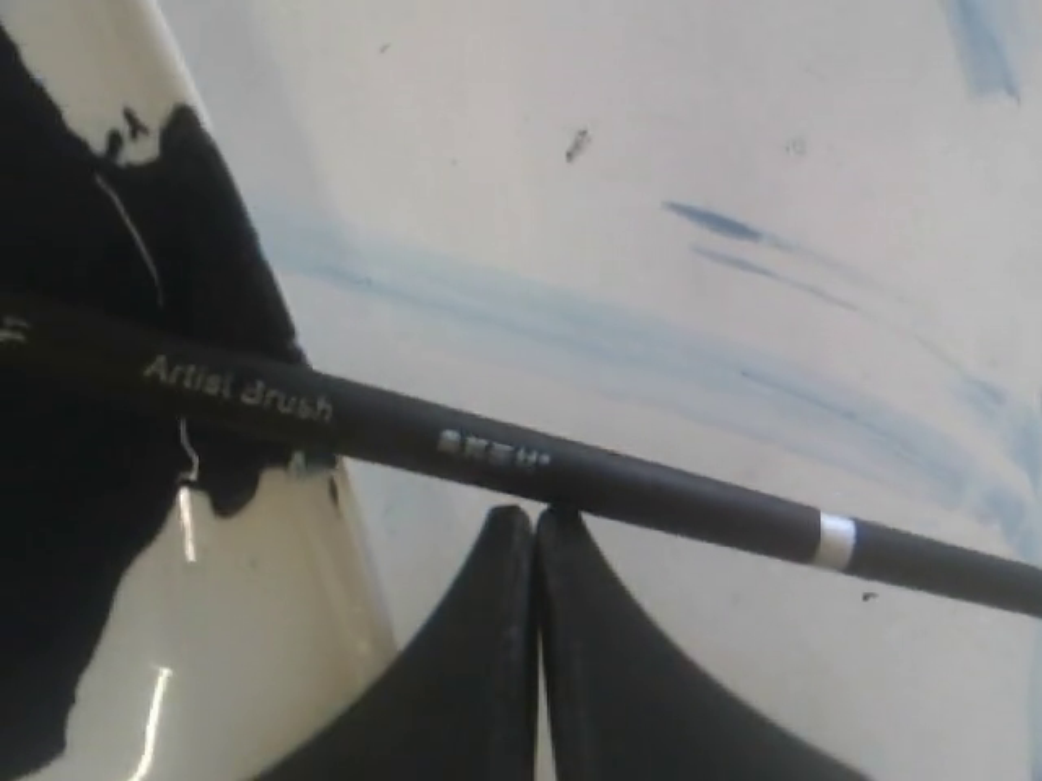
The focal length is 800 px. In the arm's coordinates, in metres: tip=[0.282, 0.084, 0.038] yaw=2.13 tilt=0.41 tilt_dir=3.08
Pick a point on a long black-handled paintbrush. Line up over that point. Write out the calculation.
Long black-handled paintbrush: pixel (489, 448)
Spot straight below the gripper: (483, 532)
Offset right in the image ≈ -0.008 m
Offset up in the image ≈ 0.021 m
Image right, in the arm's axes = (cos(yaw), sin(yaw)) = (cos(2.13), sin(2.13)) = (-0.531, 0.848)
Image up, in the arm's axes = (-sin(yaw), cos(yaw)) = (-0.848, -0.531)
Move = offset right × image right + offset up × image up = -0.008 × (-0.531, 0.848) + 0.021 × (-0.848, -0.531) = (-0.014, -0.018) m
Target = tip + move = (0.282, 0.084) + (-0.014, -0.018) = (0.268, 0.066) m
Length of the move = √((-0.014)² + (-0.018)²) = 0.023 m
Lined up already (within 0.02 m)? 0.023 ≥ 0.02, so no
